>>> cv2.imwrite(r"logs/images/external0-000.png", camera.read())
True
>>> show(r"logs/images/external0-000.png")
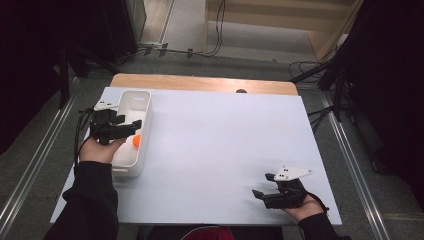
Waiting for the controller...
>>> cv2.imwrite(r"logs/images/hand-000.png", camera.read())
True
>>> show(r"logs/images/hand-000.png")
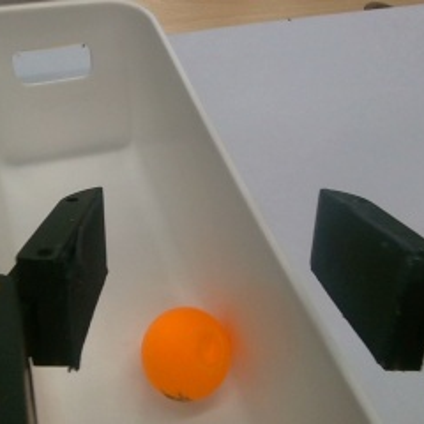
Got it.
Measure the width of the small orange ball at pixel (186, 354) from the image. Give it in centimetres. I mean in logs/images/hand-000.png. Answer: 4.3 centimetres.
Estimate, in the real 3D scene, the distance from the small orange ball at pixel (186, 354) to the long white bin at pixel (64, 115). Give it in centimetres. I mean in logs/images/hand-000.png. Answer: 15.5 centimetres.
